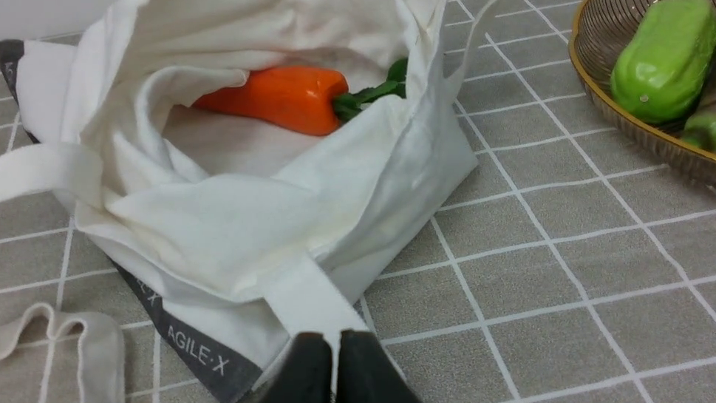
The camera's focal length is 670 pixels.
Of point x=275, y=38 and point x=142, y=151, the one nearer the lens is point x=142, y=151.
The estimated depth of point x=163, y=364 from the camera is 29 cm.
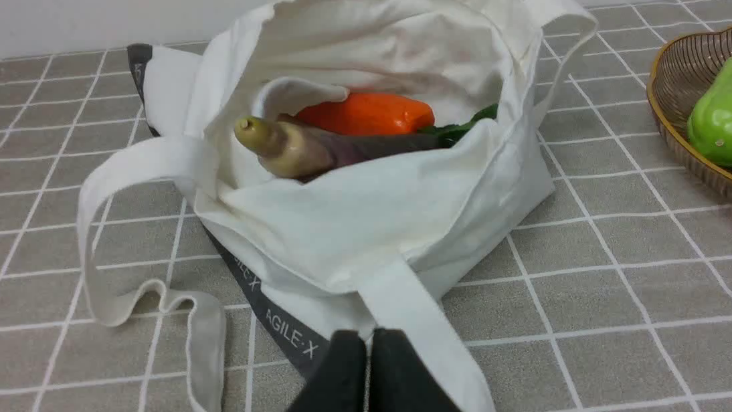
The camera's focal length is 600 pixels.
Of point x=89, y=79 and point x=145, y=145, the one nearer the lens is point x=145, y=145.
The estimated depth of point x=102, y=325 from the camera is 31 cm.
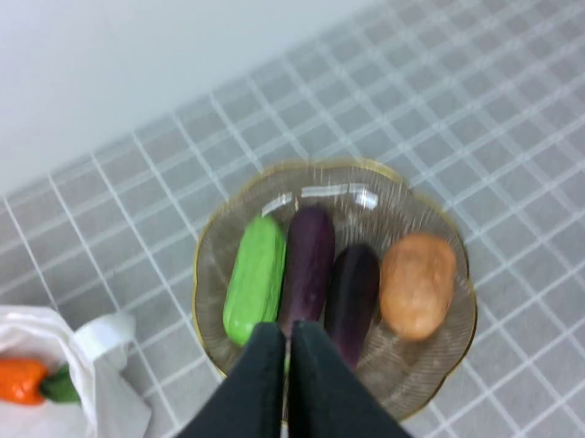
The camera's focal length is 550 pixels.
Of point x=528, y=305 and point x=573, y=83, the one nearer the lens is point x=528, y=305.
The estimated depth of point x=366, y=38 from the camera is 63 cm.
